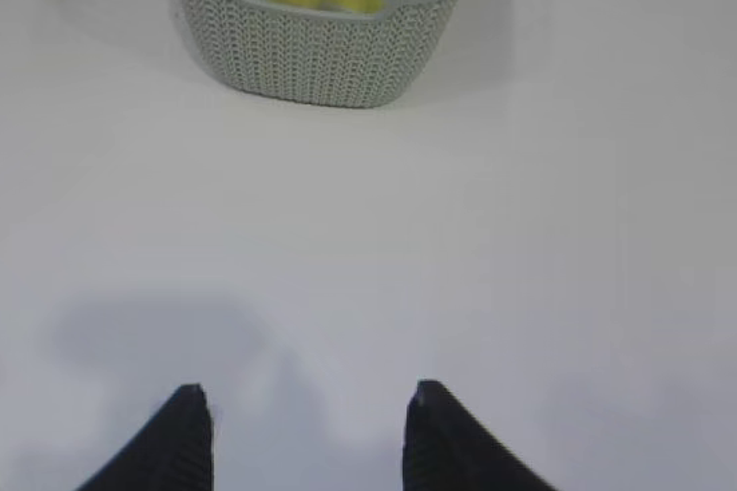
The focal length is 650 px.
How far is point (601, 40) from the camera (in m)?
0.43
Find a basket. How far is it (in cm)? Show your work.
Position in the image: (355, 60)
Endpoints: (194, 38), (438, 38)
Apparent size = 438 - 194 = 244 px
Real size ≈ 13.0 cm
Depth = focal length * real size / apparent size = 650 * 13.0 / 244 = 34.6 cm
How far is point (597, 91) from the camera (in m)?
0.40
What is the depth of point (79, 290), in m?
0.32
